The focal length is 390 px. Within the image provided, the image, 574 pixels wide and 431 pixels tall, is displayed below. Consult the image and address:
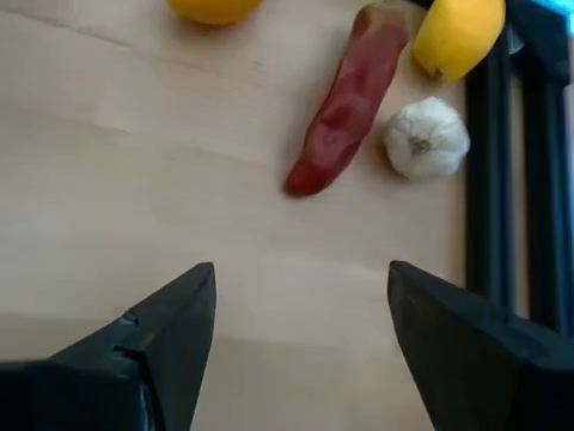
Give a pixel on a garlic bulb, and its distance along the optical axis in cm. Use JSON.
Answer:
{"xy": [427, 141], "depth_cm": 23.6}

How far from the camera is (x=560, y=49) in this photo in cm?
31.1

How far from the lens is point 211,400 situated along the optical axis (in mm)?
195

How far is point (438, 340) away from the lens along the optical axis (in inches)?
3.29

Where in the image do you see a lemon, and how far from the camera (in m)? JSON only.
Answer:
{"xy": [458, 34], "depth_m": 0.255}

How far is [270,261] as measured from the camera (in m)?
0.220

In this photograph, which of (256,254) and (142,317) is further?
(256,254)

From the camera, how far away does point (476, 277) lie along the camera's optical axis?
0.854ft

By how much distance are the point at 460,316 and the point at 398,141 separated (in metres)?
0.182

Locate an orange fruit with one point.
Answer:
[213, 10]

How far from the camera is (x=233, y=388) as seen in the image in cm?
20.0

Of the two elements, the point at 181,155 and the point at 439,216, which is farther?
the point at 439,216

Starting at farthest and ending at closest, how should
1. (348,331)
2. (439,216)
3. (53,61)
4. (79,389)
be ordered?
(439,216) > (348,331) > (53,61) > (79,389)

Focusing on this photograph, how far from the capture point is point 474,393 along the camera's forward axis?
0.073m

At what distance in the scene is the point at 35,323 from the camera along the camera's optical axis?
171 millimetres

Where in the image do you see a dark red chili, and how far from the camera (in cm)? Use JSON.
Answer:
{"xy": [344, 108], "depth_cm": 22.4}

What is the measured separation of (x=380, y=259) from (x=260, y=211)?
3.29 inches

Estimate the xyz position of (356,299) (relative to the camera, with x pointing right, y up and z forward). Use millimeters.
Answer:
(42, -51, 237)

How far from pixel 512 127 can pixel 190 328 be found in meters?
0.312

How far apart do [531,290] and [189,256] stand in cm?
23.7

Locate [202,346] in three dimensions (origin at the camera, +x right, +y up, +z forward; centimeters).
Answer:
(-1.9, -2.9, 8.7)
